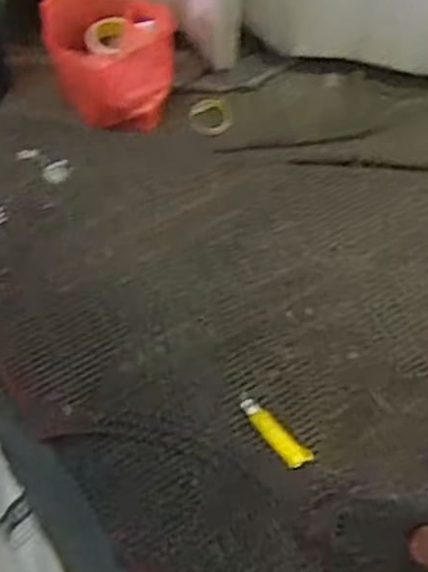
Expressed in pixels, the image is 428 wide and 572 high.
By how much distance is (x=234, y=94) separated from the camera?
1.713 m

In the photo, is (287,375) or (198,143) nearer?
(287,375)

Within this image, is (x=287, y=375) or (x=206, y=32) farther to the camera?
(x=206, y=32)

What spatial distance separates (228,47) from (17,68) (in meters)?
0.529

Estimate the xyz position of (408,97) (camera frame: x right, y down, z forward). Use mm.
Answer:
(428, -415, 1664)

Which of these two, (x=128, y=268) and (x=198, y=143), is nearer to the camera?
(x=128, y=268)

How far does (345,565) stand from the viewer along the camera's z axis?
1.266 m

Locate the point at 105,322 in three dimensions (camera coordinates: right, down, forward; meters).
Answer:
(-0.202, 0.067, 1.436)

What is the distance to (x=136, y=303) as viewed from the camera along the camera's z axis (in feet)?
4.785

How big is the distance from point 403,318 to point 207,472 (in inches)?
18.52

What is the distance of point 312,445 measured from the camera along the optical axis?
1.354 m

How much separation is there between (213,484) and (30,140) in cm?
82.4

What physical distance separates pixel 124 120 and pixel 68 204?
0.226 meters

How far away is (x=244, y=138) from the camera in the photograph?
1.656 metres

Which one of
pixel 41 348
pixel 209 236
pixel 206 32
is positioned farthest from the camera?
pixel 206 32

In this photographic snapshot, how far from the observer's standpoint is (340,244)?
153.2 centimetres

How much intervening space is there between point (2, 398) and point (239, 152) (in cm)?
70.6

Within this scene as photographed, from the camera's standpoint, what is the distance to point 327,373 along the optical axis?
141.2 cm

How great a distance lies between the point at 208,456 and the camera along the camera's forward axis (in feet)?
4.375

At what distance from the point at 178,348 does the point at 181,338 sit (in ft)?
0.072

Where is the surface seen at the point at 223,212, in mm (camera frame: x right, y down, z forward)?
(19, -151, 1569)

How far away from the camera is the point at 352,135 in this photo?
1.652 metres

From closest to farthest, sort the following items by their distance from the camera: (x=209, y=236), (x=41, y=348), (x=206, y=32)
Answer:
(x=41, y=348) < (x=209, y=236) < (x=206, y=32)
